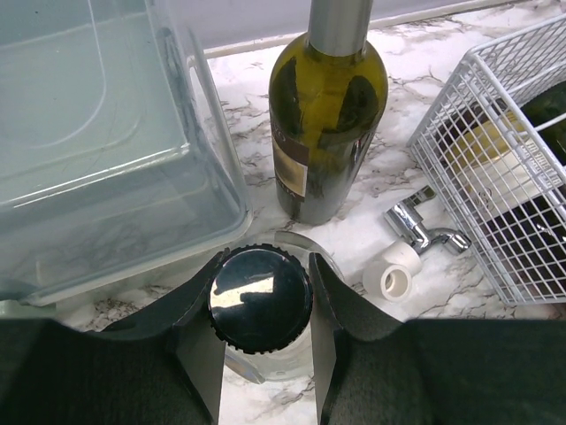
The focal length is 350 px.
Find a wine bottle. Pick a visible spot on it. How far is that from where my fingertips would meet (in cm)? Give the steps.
Where the fingertips would meet: pixel (270, 260), depth ≈ 14.9 cm
Wine bottle: pixel (329, 75), depth ≈ 17.9 cm
Ahead = object depth - fingertip depth = 17.9 - 14.9 = 3.0 cm
Right of the fingertips ≈ 2.9 cm
Down from the fingertips ≈ -9.2 cm
Total distance = √(ahead² + right² + down²) = √(3.0² + 2.9² + (-9.2)²) = 10.1 cm
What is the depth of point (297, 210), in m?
0.337
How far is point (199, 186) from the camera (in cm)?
22.4
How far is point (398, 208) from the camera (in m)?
0.355
